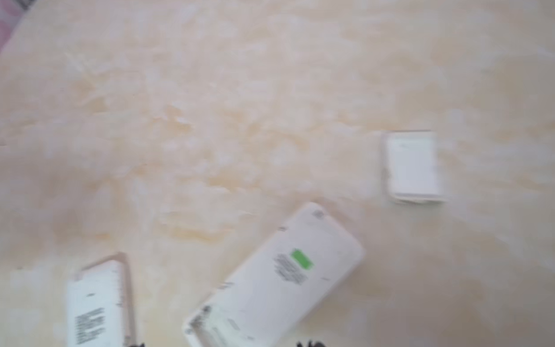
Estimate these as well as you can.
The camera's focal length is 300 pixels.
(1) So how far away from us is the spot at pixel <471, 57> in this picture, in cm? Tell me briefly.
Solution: 30.5 cm or so.
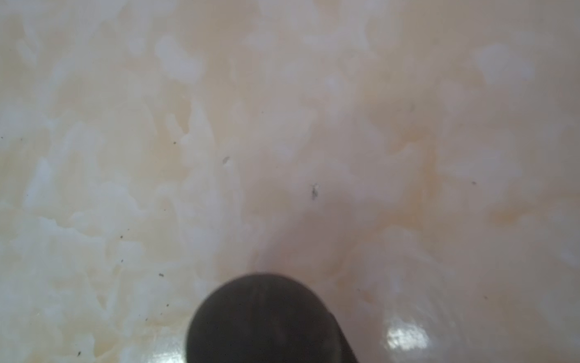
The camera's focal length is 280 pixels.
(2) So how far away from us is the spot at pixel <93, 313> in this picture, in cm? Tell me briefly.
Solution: 12.0 cm or so.
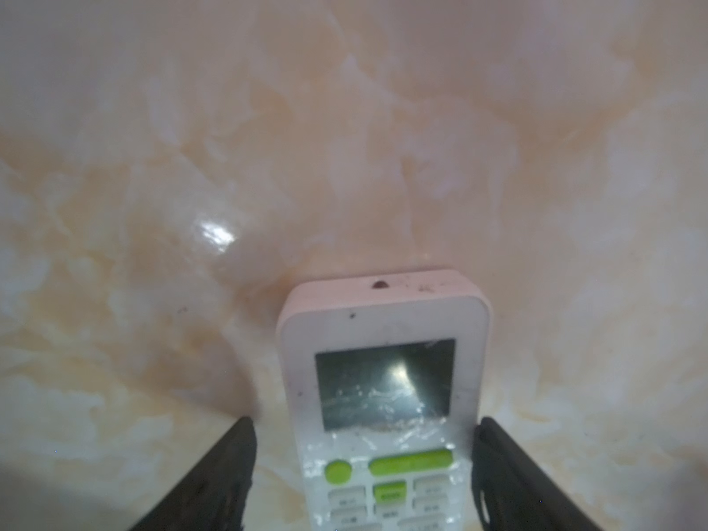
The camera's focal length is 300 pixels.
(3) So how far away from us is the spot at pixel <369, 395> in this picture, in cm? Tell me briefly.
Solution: 7.8 cm or so.
